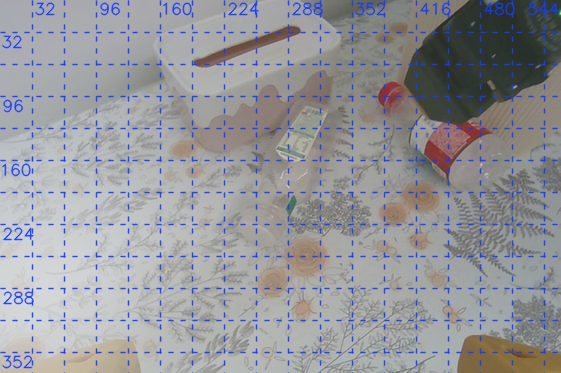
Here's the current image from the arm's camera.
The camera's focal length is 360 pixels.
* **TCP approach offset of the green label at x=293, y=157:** 11 inches
